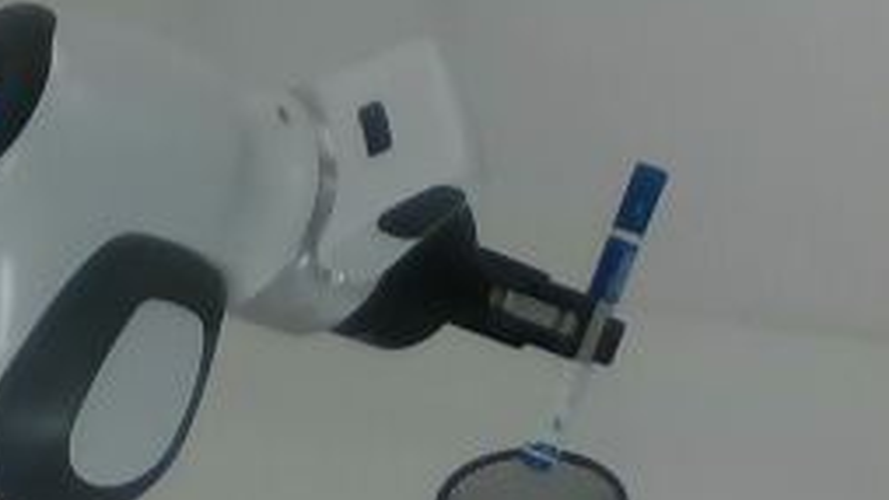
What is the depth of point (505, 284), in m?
0.85
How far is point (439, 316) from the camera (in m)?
0.84
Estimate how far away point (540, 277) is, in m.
0.89
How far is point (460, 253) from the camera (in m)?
0.83
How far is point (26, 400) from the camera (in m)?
0.72
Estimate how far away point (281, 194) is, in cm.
76.0
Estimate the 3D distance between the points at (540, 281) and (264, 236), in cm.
17.7
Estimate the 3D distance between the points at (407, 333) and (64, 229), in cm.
18.5
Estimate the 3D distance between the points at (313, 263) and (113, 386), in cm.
10.0
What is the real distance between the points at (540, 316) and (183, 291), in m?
0.18
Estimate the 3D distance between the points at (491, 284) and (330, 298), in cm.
8.5
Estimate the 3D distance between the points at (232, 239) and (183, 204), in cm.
3.2
